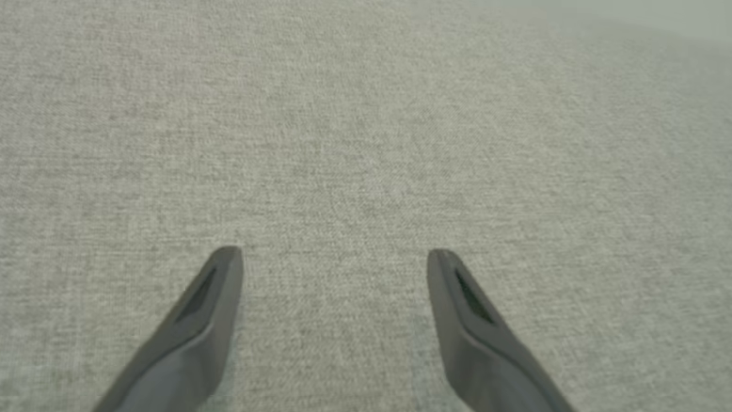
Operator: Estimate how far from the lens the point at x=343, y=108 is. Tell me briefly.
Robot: From where the picture was taken, the point at x=343, y=108 is about 17.3 centimeters away.
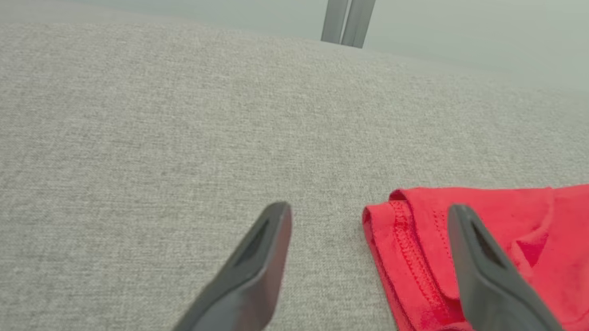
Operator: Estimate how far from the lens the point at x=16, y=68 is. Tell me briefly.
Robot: From where the picture was taken, the point at x=16, y=68 is about 24.6 centimeters away.
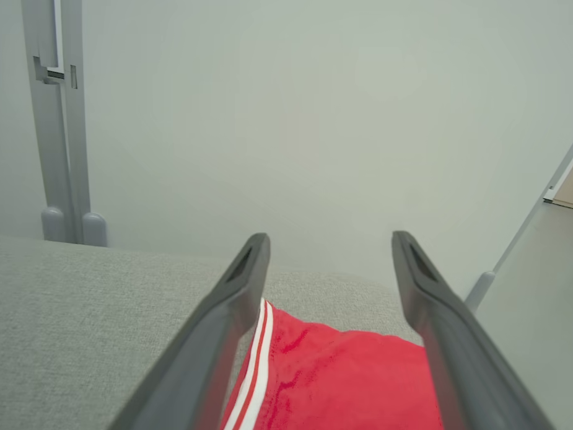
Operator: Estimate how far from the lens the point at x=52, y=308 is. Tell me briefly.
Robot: From where the picture was taken, the point at x=52, y=308 is about 26.2 centimeters away.
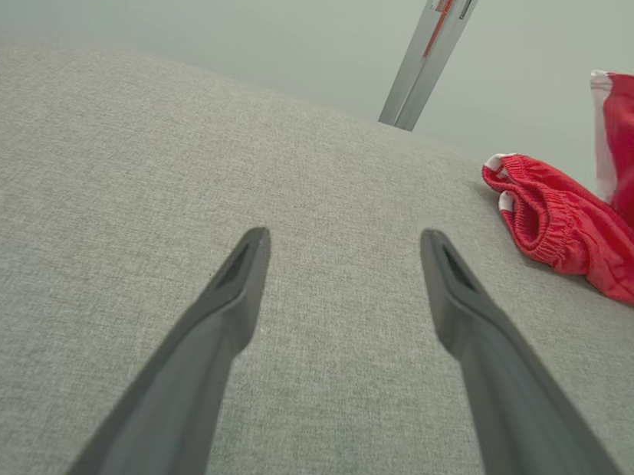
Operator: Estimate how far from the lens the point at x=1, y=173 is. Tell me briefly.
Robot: From where the picture was taken, the point at x=1, y=173 is about 21.0 centimeters away.
